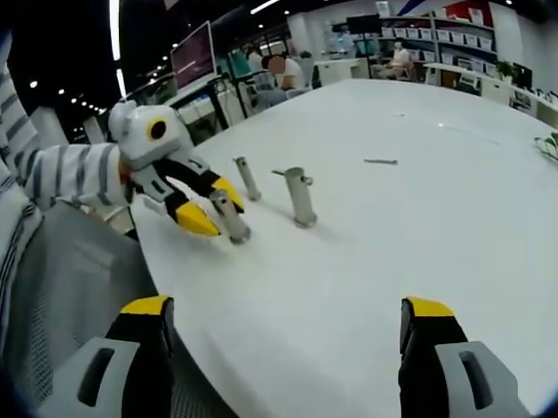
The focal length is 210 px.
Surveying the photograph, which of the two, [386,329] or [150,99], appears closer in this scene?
[386,329]

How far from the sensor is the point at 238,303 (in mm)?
179

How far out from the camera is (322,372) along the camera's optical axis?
11.6 centimetres

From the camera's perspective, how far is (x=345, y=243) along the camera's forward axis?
200mm

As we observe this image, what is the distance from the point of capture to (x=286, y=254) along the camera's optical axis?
210mm

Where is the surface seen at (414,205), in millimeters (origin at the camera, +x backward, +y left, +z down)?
(-210, -157, -4)

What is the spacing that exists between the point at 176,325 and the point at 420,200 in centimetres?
30.2

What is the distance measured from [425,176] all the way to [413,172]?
0.064 ft

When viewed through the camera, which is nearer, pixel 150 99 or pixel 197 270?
pixel 197 270

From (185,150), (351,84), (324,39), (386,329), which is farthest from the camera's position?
(324,39)

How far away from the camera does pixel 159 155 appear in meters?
0.22

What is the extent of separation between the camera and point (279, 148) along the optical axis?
41.4cm

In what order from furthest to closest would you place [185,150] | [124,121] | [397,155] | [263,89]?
[263,89] → [397,155] → [185,150] → [124,121]

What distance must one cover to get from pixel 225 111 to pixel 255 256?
6.967 feet

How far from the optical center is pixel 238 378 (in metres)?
0.12

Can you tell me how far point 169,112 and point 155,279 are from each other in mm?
204

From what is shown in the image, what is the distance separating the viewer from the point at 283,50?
440.4 cm

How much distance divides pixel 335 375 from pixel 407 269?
0.353 ft

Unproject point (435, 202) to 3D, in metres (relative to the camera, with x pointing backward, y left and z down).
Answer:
(-0.202, -0.186, -0.008)

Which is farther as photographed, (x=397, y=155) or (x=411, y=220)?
(x=397, y=155)

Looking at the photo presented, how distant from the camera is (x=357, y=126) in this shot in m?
0.41

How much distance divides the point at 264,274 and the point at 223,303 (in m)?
0.05

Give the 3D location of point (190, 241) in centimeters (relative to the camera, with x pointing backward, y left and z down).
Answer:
(-26.3, 11.8, 4.4)
